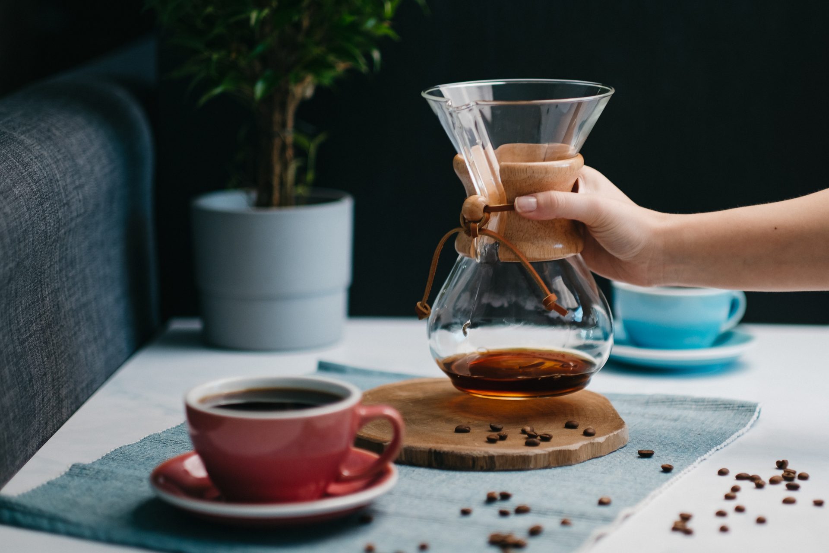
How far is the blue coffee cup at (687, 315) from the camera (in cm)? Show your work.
Edge pixels: (613, 303), (744, 312)
Physical size ≈ 16.8 cm
Size in pixels = sqrt((744 - 613)^2 + (312 - 303)^2) = 131 px
Focal length ≈ 890 px
Depth = focal length * physical size / size in pixels = 890 * 16.8 / 131 = 114.1 cm
